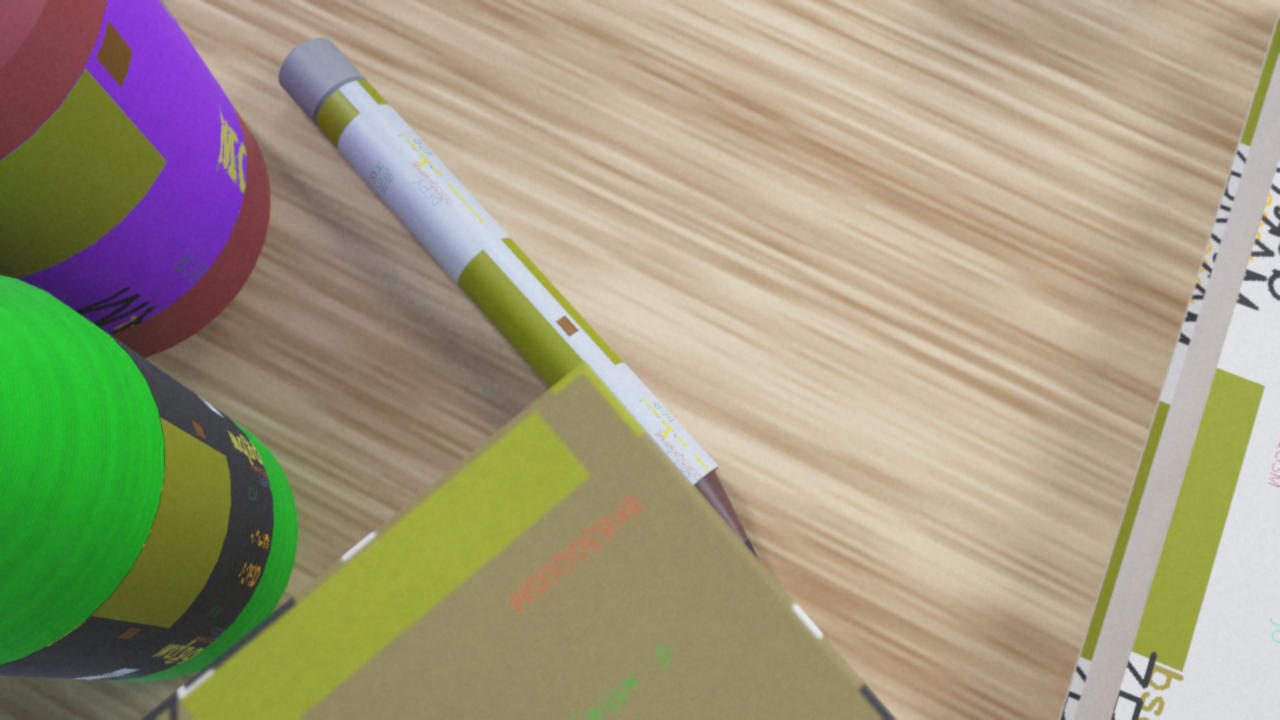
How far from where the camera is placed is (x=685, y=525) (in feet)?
0.29

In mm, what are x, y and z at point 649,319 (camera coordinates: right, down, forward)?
(2, -7, 225)

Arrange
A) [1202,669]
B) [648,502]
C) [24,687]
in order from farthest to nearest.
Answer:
1. [24,687]
2. [1202,669]
3. [648,502]

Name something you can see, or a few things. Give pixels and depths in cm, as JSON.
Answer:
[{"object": "marker", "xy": [478, 250], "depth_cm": 21.5}]

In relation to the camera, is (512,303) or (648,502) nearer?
(648,502)

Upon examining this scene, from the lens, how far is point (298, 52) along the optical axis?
22.5 cm

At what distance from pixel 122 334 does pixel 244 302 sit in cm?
2.3

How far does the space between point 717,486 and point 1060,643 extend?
0.06 meters

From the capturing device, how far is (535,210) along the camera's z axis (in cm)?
23.0

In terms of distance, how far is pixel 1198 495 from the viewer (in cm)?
19.2

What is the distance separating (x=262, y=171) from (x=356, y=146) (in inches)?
0.79

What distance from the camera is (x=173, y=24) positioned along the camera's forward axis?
0.19 meters

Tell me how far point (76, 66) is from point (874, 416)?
13.7cm

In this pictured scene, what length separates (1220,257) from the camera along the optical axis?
0.22 meters

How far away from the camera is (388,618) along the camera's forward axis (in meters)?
0.09

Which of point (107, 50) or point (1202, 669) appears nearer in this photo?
point (107, 50)

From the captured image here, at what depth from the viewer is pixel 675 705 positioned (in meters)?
0.08

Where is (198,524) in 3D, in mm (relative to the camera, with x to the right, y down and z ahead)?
(-59, 22, 166)
